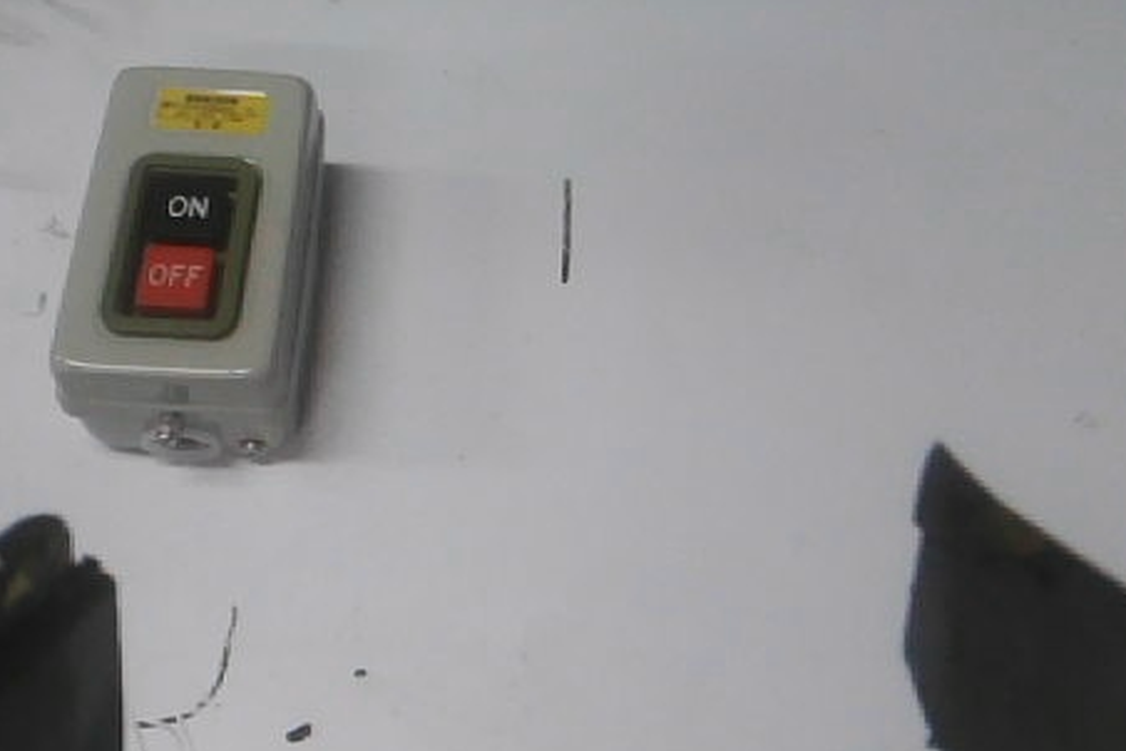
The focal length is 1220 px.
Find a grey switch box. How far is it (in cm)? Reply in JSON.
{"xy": [180, 339], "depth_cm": 29.9}
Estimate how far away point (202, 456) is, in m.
0.331
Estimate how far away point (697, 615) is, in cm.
32.1
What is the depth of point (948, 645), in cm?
10.6
